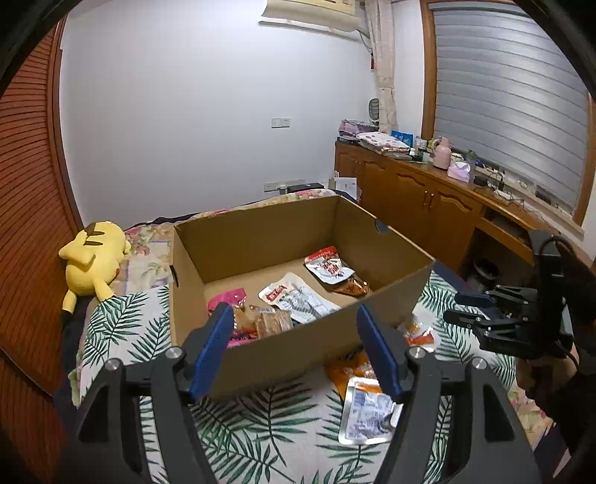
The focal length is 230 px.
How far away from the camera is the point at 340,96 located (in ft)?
6.20

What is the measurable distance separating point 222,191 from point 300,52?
4.912 ft

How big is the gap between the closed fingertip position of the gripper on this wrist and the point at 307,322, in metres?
0.06

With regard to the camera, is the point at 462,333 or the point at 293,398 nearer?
the point at 293,398

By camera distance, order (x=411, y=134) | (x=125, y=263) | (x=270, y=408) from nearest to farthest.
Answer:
(x=270, y=408) → (x=125, y=263) → (x=411, y=134)

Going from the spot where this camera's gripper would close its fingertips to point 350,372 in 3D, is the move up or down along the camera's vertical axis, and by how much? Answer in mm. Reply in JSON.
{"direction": "down", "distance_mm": 120}

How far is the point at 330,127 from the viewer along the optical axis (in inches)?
80.50

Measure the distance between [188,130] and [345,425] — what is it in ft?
6.53

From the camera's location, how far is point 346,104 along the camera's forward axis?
6.433ft

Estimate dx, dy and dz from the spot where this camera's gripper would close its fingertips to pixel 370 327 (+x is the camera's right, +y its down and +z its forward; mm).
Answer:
(35, 2, -33)

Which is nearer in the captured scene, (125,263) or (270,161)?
(125,263)

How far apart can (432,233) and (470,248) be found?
30.8 cm

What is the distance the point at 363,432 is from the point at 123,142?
211.6 cm

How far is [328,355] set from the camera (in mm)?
249

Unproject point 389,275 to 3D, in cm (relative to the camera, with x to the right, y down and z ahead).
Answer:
(14.9, 4.4, 34.2)

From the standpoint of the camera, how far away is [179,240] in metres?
0.32

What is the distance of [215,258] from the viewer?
15.00 inches

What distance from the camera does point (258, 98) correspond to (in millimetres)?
1625

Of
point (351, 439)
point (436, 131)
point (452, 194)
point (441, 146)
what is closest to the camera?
point (351, 439)

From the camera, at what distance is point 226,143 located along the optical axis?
5.706 feet

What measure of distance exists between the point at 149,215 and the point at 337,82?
2173 millimetres

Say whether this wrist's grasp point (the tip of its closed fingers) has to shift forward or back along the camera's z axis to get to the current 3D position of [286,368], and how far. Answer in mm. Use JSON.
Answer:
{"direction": "forward", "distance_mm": 92}

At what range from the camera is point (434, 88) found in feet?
4.31

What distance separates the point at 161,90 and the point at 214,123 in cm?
55.3

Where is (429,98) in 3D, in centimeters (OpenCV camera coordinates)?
(112.5, -126.1, 138.0)

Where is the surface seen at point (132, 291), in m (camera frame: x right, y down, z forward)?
(-0.615, 0.165, 0.688)

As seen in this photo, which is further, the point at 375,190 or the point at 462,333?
the point at 375,190
